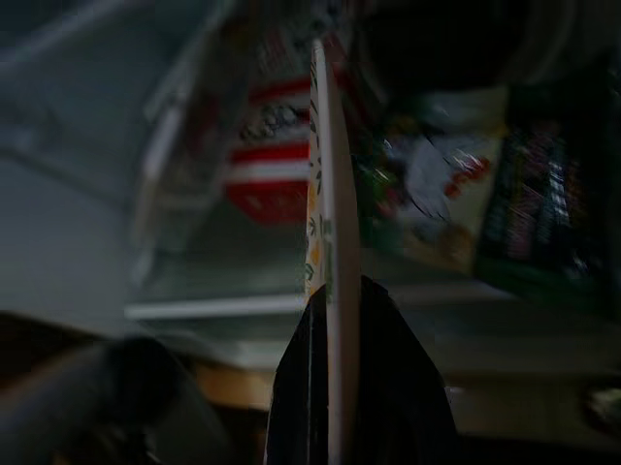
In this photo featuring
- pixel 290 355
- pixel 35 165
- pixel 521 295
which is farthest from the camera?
pixel 35 165

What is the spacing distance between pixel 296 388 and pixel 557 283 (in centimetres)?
22.3

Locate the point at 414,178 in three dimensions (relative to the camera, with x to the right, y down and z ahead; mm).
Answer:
(75, -37, 287)

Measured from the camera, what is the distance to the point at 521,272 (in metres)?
0.244

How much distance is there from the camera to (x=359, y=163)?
0.304 m

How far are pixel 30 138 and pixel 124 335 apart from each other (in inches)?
8.68

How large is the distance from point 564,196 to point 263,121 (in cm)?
21.4

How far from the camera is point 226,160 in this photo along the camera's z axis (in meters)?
0.306

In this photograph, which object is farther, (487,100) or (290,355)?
(487,100)

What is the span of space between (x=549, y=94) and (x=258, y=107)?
210mm

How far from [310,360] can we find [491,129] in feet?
0.856

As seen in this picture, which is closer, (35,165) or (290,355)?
(290,355)

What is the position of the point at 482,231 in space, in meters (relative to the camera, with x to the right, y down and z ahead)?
(0.112, 0.001, 0.260)

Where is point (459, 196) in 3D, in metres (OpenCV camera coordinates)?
(0.101, -0.023, 0.271)

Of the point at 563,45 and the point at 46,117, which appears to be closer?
the point at 563,45

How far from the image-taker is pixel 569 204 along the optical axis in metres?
0.239

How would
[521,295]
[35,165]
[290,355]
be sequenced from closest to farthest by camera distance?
[290,355]
[521,295]
[35,165]

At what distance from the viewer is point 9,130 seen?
357 millimetres

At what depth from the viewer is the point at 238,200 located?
31.2 centimetres

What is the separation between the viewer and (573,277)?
22.8 centimetres

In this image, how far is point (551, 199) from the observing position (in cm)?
24.4

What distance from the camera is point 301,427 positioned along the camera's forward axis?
0.201 ft

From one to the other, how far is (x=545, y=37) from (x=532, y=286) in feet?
0.608
